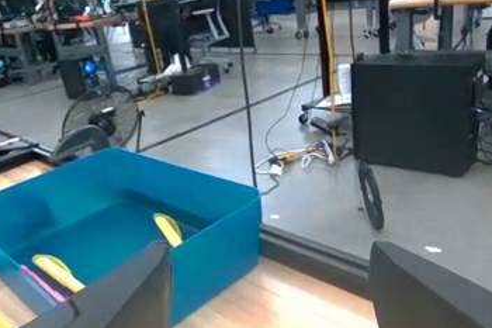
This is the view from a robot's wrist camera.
<question>The yellow marker at pixel (52, 265): nearer than 300 mm to the end effector's fingertips? Answer yes or no.</question>
<answer>No.</answer>
